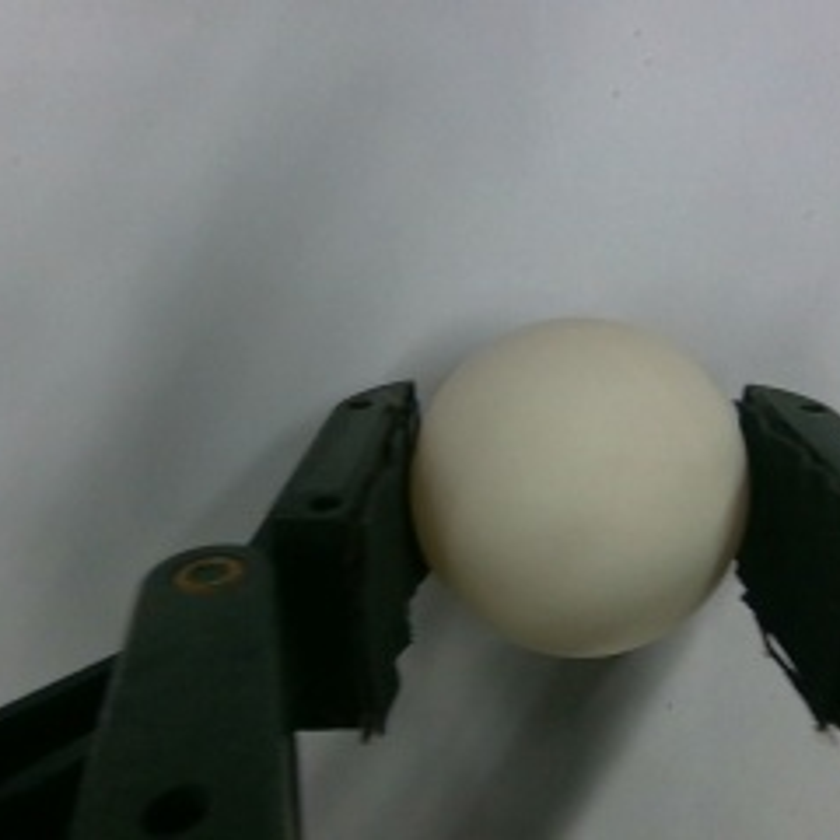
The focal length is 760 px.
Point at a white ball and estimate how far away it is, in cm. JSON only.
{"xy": [575, 481], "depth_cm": 6.7}
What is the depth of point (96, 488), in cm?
10.8
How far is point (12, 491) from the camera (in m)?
0.107
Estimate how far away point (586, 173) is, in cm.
10.9
